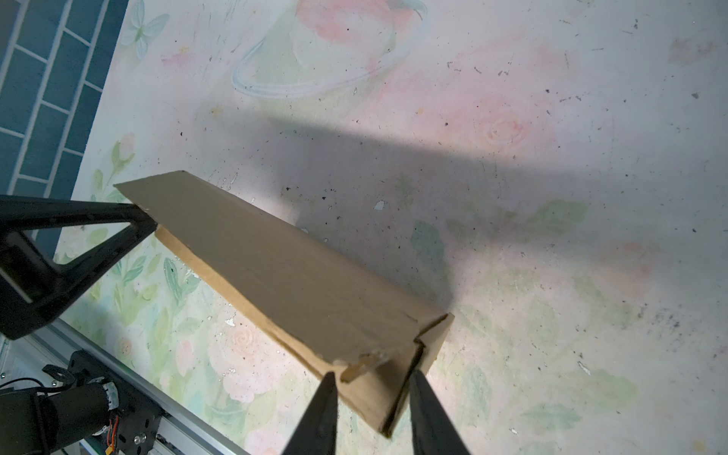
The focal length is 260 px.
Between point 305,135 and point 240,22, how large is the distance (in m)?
0.21

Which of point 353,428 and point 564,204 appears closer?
point 564,204

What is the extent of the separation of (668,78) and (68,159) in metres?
0.88

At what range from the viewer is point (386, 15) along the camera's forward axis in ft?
1.01

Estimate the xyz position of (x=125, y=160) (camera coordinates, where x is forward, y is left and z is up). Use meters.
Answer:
(0.424, 0.407, 0.122)

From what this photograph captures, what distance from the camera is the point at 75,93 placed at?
477 millimetres

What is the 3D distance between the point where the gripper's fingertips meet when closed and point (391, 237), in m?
0.19

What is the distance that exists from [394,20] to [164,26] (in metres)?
0.40

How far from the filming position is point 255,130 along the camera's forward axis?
1.144 feet

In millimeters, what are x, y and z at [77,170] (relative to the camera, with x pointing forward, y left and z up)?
(501, 573, 125)

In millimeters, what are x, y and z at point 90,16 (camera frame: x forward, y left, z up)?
(472, 514, 381)

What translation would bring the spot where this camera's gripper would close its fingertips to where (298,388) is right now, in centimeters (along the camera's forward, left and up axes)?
(19.7, 8.1, -11.0)

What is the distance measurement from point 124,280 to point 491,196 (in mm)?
529

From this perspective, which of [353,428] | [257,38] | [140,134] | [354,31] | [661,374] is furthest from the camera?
[140,134]

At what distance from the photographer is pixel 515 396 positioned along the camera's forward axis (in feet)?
0.75

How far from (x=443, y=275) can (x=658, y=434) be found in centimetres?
19.6

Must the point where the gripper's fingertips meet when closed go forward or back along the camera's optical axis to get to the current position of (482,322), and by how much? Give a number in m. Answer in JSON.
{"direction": "forward", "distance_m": 0.149}

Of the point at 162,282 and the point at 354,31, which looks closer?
the point at 354,31

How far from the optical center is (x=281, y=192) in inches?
12.82

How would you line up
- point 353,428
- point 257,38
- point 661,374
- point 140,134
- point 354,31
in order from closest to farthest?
point 661,374 < point 353,428 < point 354,31 < point 257,38 < point 140,134

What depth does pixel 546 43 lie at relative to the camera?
10.00 inches

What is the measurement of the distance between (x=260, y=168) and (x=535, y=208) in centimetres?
32.3

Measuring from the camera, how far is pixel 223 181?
35.6cm

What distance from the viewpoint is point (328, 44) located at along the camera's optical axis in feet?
1.08

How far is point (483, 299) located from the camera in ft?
0.80

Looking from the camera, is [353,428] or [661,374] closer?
[661,374]

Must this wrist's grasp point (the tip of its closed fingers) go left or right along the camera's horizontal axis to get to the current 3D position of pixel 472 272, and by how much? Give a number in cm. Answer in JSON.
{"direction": "right", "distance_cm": 10.0}
